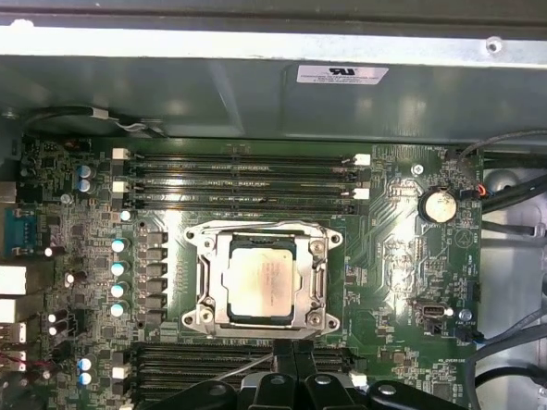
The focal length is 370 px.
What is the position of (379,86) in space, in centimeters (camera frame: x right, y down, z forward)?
(4.0, -4.5, 14.0)

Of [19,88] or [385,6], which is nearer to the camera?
[385,6]

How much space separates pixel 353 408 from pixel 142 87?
5.47 inches

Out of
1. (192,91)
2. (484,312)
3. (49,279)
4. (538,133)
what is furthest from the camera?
(484,312)

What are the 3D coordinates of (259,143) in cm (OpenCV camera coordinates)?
(-0.9, -3.9, 23.9)

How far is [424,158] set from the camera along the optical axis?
24.0cm

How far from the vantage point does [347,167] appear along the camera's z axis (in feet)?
0.770

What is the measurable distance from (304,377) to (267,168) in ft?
0.473

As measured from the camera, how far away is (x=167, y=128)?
22.4 centimetres

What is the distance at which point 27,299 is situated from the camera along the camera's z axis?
0.219m

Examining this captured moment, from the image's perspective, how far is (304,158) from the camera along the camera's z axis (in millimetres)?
237

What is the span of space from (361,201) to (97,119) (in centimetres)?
16.1

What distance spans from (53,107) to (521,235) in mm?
299

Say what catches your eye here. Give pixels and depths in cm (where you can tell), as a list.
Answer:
- coin battery (437, 206): 23.4 cm
- thin wire lever (263, 225)
- cpu cover (214, 285): 23.2 cm

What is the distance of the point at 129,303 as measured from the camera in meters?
0.237

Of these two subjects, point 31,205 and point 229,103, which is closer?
point 229,103

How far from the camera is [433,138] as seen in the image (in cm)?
22.1

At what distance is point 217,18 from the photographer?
0.295 feet
